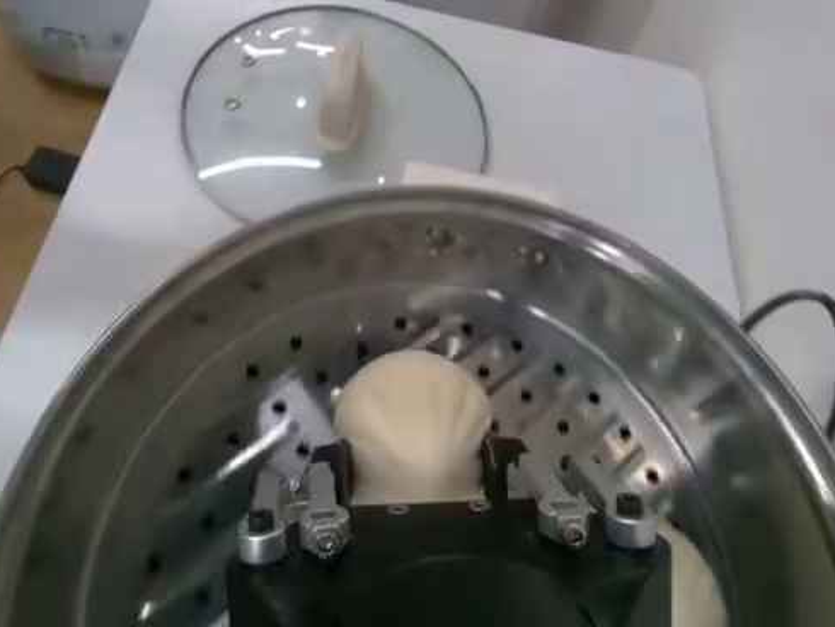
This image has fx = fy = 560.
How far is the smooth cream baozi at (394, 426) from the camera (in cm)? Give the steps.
Actual size ≈ 6.7 cm
Edge pixels: (336, 429), (491, 422)
Apparent size = √((491 − 336)² + (429 − 422)²) = 155 px
Depth = focal length × actual size / apparent size = 560 × 6.7 / 155 = 24.2 cm
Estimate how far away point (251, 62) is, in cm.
55.4
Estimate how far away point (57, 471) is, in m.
0.186
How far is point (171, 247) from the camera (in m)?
0.458
